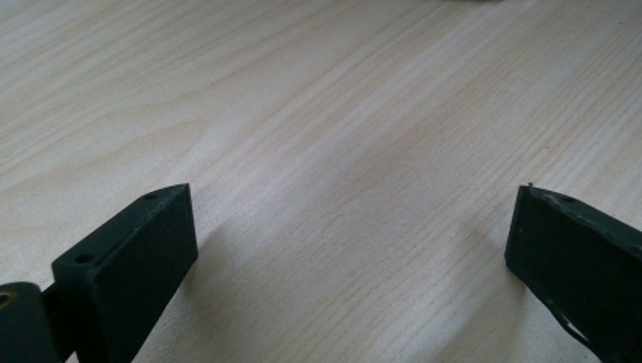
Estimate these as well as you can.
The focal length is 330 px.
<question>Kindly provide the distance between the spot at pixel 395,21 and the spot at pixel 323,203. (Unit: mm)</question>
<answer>Looks like 91 mm.</answer>
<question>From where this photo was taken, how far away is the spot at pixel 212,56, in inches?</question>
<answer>Around 5.3 in.</answer>
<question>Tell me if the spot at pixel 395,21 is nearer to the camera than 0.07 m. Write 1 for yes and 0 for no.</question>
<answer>0</answer>
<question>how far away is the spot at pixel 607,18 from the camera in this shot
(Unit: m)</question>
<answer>It's about 0.142 m away.</answer>
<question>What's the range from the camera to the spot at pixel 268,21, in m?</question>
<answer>The depth is 0.143 m.</answer>
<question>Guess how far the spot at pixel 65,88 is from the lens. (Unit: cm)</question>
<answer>The spot at pixel 65,88 sits about 12.8 cm away.</answer>
